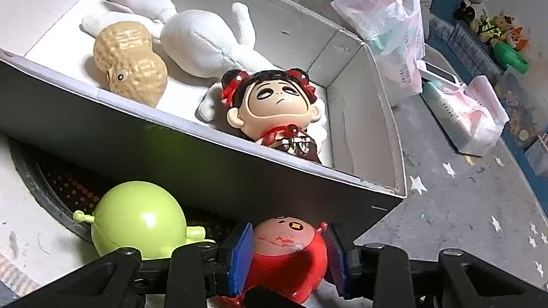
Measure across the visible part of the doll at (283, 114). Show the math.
Real size ≈ 6.8 cm
Edge pixels: (226, 113), (321, 116)
Size in pixels = sqrt((321 - 226)^2 + (116 - 113)^2) = 95 px
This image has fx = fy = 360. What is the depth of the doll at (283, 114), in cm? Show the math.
Distance from the camera = focal length * real size / size in pixels = 360 * 6.8 / 95 = 25.8 cm
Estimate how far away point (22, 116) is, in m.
0.16
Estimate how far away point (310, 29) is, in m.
0.33
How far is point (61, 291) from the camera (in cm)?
6.7
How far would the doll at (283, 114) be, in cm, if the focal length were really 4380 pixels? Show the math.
Distance from the camera = focal length * real size / size in pixels = 4380 * 6.8 / 95 = 313.5 cm
